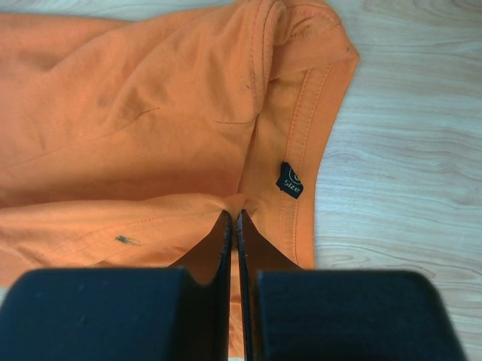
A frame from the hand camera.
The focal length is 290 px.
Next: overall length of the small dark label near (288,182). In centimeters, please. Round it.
2 centimeters

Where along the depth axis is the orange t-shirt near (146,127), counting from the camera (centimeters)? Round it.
17 centimeters

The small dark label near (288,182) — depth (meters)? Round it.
0.17 meters

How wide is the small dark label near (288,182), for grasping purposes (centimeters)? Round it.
1 centimeter

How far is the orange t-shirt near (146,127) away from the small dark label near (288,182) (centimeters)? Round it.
9 centimeters

